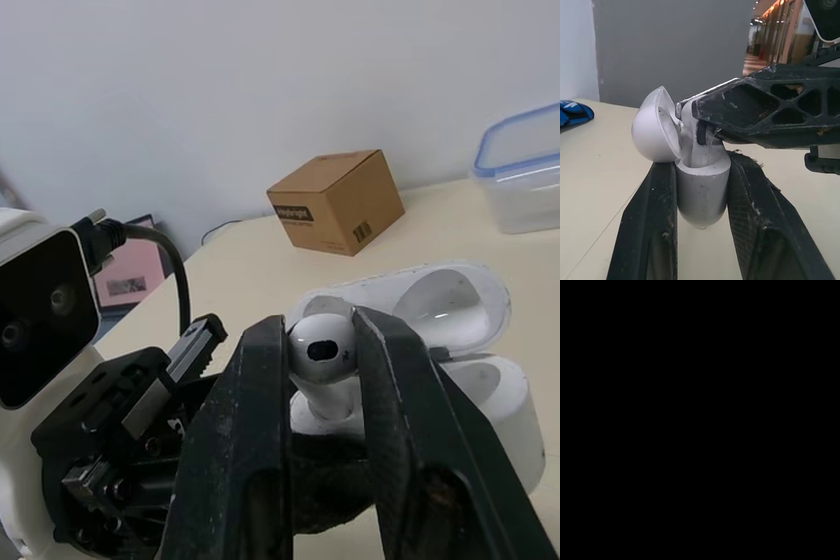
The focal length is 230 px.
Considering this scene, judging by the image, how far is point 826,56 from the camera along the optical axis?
0.10m

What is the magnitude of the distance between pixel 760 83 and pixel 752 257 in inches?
2.02

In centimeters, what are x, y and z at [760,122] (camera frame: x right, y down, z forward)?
(1.8, -0.5, 7.0)

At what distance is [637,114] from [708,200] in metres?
0.04

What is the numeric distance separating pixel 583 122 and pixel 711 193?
541 millimetres

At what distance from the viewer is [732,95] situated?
7.2cm

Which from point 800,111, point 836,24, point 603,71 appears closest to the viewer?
point 800,111

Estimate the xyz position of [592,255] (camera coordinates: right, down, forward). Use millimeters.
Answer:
(-112, 121, 229)

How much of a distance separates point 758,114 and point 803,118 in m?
0.01

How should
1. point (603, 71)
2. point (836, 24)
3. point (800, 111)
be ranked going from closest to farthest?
point (800, 111) < point (836, 24) < point (603, 71)

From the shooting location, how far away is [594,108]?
0.65 metres

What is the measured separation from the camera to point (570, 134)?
1.565 feet

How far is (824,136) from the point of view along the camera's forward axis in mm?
72

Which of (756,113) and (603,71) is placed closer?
(756,113)

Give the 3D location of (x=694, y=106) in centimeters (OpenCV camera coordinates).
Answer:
(-0.2, -1.1, 7.6)

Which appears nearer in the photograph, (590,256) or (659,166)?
(659,166)

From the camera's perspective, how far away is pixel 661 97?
83 mm

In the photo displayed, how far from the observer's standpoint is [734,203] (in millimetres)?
75

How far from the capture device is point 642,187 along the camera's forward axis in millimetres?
69

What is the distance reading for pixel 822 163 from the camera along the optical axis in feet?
0.34

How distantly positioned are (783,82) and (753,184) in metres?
0.03

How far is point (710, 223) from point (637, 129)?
0.143 ft

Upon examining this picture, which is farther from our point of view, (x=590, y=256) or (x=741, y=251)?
(x=590, y=256)
